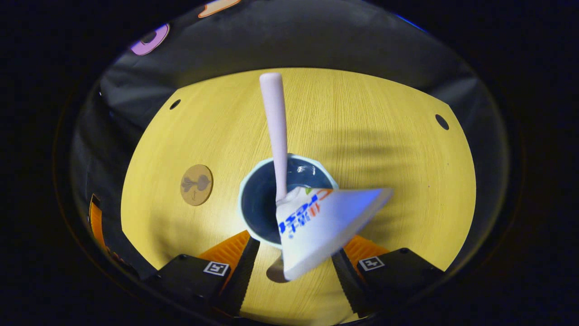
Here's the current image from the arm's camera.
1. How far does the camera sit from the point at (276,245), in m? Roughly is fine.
roughly 0.09 metres
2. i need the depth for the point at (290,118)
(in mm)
roughly 257 millimetres
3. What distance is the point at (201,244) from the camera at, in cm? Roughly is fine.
roughly 19 centimetres
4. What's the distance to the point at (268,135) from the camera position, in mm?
roughly 250 millimetres
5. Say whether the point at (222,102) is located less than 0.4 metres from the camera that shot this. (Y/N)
Y
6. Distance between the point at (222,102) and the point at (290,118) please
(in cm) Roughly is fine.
roughly 20 centimetres
